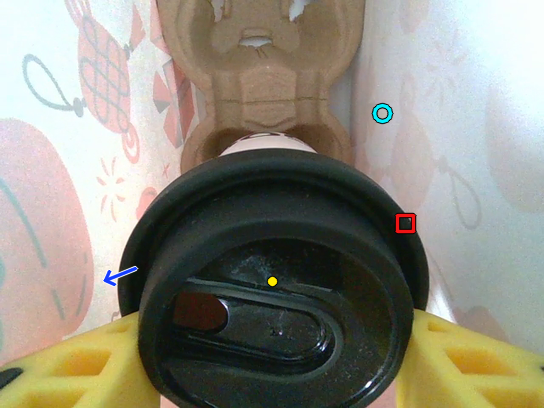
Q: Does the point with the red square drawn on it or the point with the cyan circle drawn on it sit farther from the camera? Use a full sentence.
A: Of the point with the red square drawn on it and the point with the cyan circle drawn on it, the one with the larger depth is the point with the cyan circle drawn on it.
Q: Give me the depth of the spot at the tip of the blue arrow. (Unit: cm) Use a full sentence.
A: The camera is separated from the spot at the tip of the blue arrow by 10 centimetres.
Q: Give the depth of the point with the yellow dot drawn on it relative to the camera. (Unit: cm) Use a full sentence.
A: The estimated depth of the point with the yellow dot drawn on it from the camera is 8 centimetres.
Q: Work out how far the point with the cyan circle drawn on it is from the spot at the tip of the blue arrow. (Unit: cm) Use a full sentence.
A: As the crow flies, the point with the cyan circle drawn on it to the spot at the tip of the blue arrow is 13 centimetres.
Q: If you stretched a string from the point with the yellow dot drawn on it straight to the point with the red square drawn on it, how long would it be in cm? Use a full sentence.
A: As the crow flies, the point with the yellow dot drawn on it to the point with the red square drawn on it is 4 centimetres.
